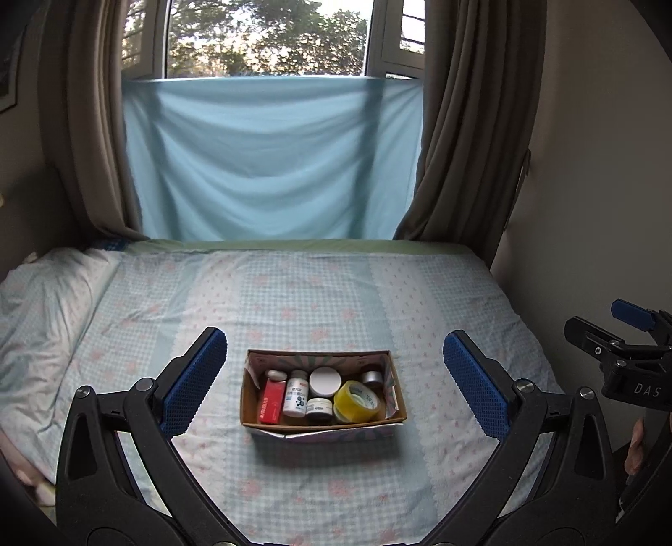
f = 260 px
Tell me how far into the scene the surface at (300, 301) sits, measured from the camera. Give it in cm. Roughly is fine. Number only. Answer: 74
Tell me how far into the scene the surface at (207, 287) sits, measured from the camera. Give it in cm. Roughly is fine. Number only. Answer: 74
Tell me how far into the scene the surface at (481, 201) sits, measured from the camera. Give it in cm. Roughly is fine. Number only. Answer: 97
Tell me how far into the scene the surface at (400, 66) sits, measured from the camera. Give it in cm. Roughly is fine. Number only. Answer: 79
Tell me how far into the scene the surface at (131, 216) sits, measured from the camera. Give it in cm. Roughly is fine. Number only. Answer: 89
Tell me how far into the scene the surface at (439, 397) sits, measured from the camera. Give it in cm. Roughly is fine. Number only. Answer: 53
